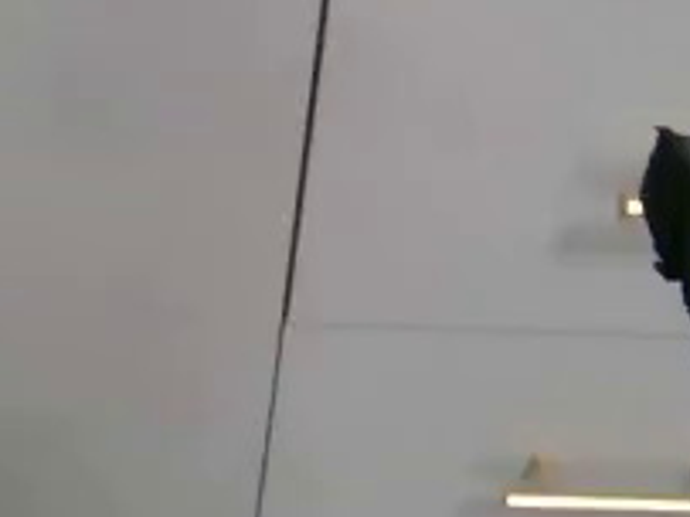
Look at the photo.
Q1. How far off is point (x=331, y=113) from whoever took this picture, in millimeters? A rough figure will do. Return JSON.
A1. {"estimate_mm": 530}

Q2. How far off is point (x=661, y=304) from whoever took this picture, in millimeters? A rough figure will do. Return JSON.
A2. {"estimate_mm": 651}

Q3. How far off is point (x=518, y=403) from whoever took this picture, in millimeters? A rough figure will do. Return JSON.
A3. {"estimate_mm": 717}

Q4. How far off is point (x=11, y=25) from whoever took this picture, in millimeters? A rough figure will do. Return JSON.
A4. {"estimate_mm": 479}

Q5. How far off is point (x=409, y=311) from whoever took this picture, in millimeters? A rough figure will do. Return JSON.
A5. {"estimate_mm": 642}

Q6. How far off is point (x=419, y=403) from whoever took this picture, in millimeters? A rough figure will do. Return JSON.
A6. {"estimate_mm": 711}

Q7. How far is point (x=433, y=22) from where the picture was taken, in millimeters? A rough figure will do. Return JSON.
A7. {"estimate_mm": 494}

